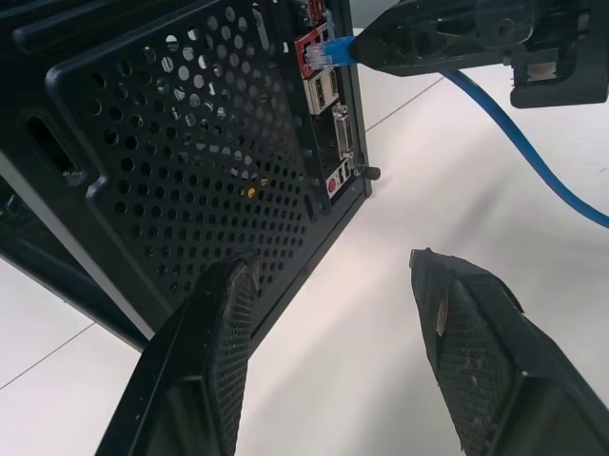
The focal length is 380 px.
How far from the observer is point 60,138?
112 millimetres

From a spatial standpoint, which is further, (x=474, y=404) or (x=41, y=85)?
(x=41, y=85)

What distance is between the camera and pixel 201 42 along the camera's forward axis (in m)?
0.15

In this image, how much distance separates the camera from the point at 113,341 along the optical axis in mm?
249

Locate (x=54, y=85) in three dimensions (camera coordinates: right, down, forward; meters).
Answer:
(-0.073, -0.043, 0.108)

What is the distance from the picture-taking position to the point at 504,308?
0.222 feet

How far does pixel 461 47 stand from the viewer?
0.429 ft

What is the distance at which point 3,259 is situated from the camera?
0.35 meters

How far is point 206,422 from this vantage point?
0.208 ft

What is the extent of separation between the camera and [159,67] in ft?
0.44

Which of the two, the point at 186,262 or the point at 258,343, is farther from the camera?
the point at 258,343

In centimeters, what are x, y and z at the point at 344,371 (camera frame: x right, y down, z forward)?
(2.1, 7.4, 19.6)

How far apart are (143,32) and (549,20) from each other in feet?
0.44

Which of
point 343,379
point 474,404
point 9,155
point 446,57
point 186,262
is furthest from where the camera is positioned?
point 343,379

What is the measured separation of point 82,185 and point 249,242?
0.09m

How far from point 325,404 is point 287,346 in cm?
4.2

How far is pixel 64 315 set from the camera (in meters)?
0.28

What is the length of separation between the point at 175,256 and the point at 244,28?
0.10m

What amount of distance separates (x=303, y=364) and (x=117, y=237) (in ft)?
0.40

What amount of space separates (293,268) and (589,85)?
0.552 feet

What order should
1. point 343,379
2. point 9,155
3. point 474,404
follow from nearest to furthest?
point 474,404 < point 9,155 < point 343,379

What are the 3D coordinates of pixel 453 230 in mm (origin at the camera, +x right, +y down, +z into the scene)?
(101, 0, 252)
